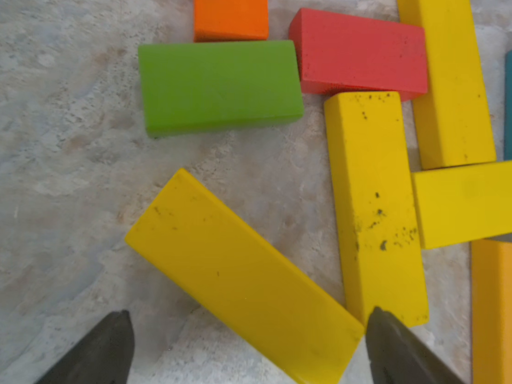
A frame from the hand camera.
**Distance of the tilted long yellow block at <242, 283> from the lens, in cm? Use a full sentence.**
Measured from the camera, the tilted long yellow block at <242, 283> is 10.4 cm away.

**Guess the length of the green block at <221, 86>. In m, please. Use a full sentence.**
The object referred to as the green block at <221, 86> is roughly 0.058 m long.

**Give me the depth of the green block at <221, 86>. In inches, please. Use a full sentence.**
The z-distance from the camera to the green block at <221, 86> is 4.4 in.

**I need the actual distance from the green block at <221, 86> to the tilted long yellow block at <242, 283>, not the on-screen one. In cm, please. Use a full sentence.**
Going straight from the green block at <221, 86> to the tilted long yellow block at <242, 283> covers 6.5 cm.

